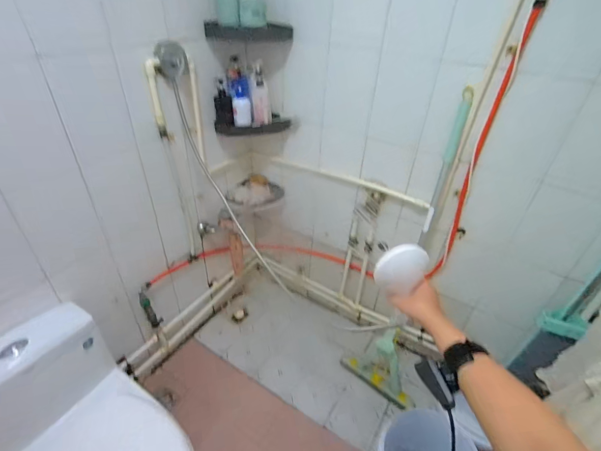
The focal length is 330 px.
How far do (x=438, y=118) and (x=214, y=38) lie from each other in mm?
840

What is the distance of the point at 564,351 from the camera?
1109mm

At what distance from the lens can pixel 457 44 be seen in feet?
3.192

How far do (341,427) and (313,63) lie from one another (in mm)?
1477

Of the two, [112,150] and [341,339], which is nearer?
[112,150]

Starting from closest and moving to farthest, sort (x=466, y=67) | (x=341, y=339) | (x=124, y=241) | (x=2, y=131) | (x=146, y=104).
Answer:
1. (x=2, y=131)
2. (x=466, y=67)
3. (x=146, y=104)
4. (x=124, y=241)
5. (x=341, y=339)

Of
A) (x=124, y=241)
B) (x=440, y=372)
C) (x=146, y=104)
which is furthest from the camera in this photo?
(x=124, y=241)

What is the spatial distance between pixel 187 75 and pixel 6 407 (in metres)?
1.126

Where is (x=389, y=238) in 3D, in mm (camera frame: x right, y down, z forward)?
(376, 58, 1412)

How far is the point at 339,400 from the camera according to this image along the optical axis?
1.470 meters

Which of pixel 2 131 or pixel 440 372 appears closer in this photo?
pixel 440 372

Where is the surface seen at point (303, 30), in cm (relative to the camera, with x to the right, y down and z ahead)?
(0.9, -71.2, 121.2)

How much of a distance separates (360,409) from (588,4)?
155.9 cm

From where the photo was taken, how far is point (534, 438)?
343mm

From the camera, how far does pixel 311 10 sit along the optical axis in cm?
115.4

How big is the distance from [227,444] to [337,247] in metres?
0.964

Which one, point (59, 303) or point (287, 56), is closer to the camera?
point (59, 303)

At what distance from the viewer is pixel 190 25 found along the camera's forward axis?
1.118 metres

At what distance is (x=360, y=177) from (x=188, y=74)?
749 mm

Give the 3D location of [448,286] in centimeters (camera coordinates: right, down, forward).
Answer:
(62.7, 25.9, 141.3)

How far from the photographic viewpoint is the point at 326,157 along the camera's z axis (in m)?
1.427

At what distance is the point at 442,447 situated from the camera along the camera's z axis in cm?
117.0

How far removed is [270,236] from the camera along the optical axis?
1.777 m
